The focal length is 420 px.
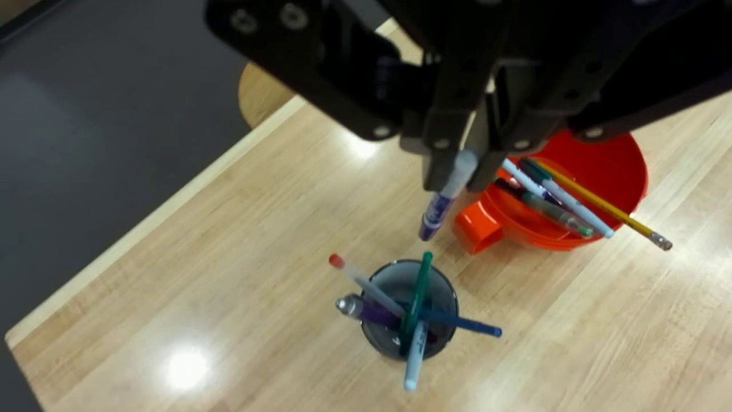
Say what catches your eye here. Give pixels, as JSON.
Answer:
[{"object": "purple-and-white marker", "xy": [438, 206]}]

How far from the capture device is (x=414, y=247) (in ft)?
1.280

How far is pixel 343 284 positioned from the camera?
382 millimetres
